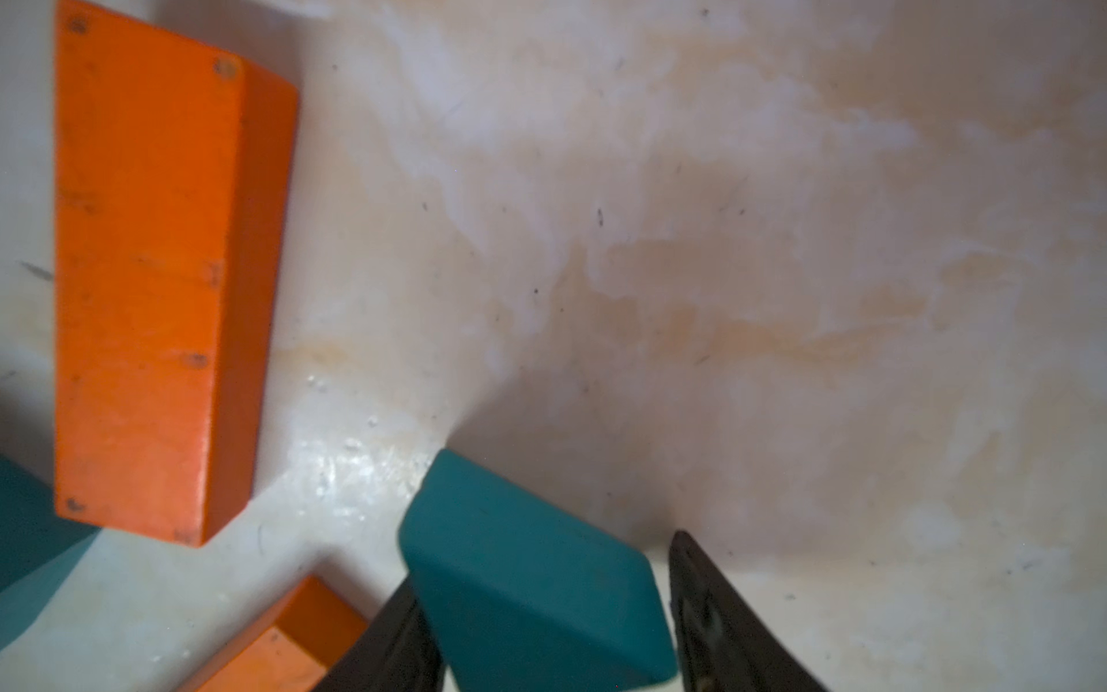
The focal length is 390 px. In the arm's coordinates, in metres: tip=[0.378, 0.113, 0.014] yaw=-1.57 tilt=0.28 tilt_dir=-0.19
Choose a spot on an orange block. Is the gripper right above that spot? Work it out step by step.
Orange block: pixel (174, 123)
Spot straight below the gripper: (554, 549)
Error right in the image ≈ -0.065 m
Error up in the image ≈ 0.089 m
Image right, in the arm's axes = (cos(yaw), sin(yaw)) = (cos(-1.57), sin(-1.57)) = (0.001, -1.000)
Image up, in the arm's axes = (-sin(yaw), cos(yaw)) = (1.000, 0.001)
Move = error right · image right + error up · image up = -0.065 · (0.001, -1.000) + 0.089 · (1.000, 0.001) = (0.089, 0.065) m
Goal = tip + move = (0.378, 0.113) + (0.089, 0.065) = (0.467, 0.178) m
Length of the move = √(0.089² + 0.065²) = 0.110 m
Lined up (within 0.02 m)? 0.110 ≥ 0.02, so no
